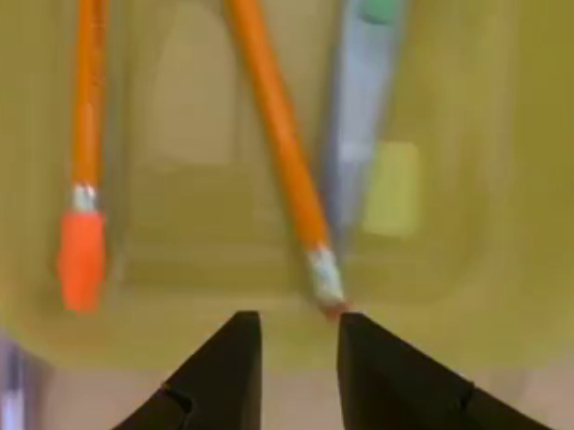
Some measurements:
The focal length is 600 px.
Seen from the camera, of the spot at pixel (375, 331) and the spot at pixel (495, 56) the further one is the spot at pixel (495, 56).
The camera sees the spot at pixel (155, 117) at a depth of 15.7 cm.
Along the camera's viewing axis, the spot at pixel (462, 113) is 17.0 cm out.
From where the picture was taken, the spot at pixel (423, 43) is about 16.8 cm away.
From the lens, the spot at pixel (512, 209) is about 17.2 cm away.
